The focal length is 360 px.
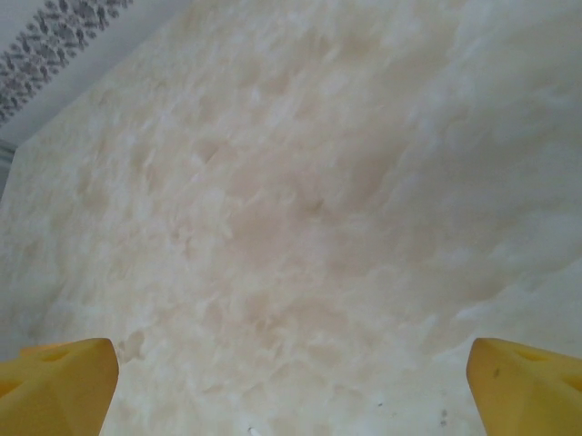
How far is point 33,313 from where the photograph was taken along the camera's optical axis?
47.1 centimetres

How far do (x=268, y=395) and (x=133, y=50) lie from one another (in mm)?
528

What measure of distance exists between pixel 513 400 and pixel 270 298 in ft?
0.611

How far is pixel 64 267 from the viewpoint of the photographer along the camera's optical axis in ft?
1.500

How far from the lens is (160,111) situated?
426 mm

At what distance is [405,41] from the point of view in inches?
9.77

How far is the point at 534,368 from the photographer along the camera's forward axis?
0.072 meters

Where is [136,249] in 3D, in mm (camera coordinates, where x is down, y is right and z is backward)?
(28, -160, -369)

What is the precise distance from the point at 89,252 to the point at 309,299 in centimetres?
32.1

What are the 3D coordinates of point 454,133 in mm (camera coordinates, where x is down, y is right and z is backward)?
(-52, 96, -209)

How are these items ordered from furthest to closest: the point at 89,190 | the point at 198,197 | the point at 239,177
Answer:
the point at 89,190 → the point at 198,197 → the point at 239,177

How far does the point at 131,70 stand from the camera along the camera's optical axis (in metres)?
0.514

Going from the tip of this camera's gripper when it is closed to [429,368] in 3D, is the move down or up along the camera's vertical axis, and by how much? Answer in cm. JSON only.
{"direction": "down", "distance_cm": 3.9}

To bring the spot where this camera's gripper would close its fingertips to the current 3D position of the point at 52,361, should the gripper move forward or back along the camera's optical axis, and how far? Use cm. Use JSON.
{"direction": "back", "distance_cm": 1.7}

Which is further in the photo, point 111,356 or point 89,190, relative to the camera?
point 89,190

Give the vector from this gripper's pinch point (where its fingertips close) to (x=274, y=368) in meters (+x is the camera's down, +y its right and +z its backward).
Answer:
(0.061, -0.012, -0.140)

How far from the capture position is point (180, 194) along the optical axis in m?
0.351

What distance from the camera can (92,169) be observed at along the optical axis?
49.3 cm

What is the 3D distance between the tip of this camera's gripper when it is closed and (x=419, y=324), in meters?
0.119

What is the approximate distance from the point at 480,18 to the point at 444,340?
0.195 meters

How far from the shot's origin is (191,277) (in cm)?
30.7

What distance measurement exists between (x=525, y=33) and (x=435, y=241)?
130mm

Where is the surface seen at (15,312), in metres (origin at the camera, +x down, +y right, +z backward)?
(0.130, -0.393, -0.505)

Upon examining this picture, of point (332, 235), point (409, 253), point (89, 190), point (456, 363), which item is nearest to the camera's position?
point (456, 363)

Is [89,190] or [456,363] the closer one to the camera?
[456,363]

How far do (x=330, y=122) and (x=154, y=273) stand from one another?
215 millimetres

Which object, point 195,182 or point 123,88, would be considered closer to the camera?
point 195,182
